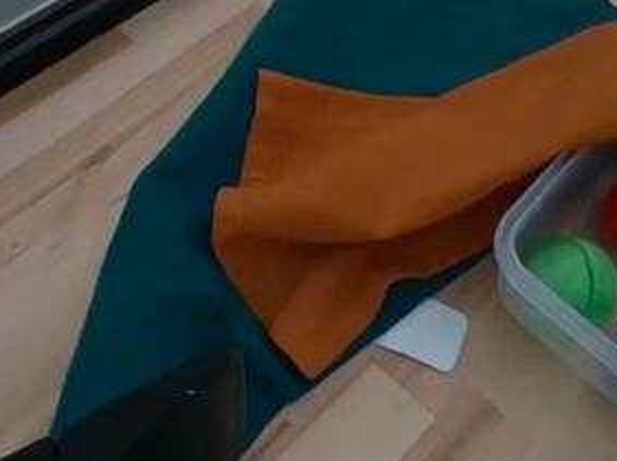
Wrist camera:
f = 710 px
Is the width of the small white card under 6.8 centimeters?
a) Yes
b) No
a)

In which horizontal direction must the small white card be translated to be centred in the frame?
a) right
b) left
b)

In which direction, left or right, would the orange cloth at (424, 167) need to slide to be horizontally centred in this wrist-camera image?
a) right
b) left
b)

